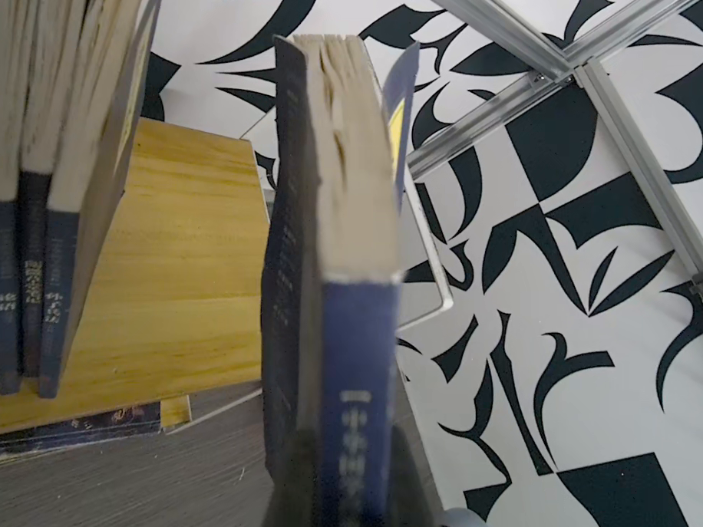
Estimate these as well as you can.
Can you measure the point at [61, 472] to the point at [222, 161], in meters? 0.284 meters
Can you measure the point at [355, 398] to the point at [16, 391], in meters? 0.271 meters
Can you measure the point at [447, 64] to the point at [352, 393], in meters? 0.655 meters
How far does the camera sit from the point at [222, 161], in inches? 17.2 inches
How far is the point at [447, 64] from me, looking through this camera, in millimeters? 652 millimeters
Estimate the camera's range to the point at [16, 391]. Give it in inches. 10.7 inches
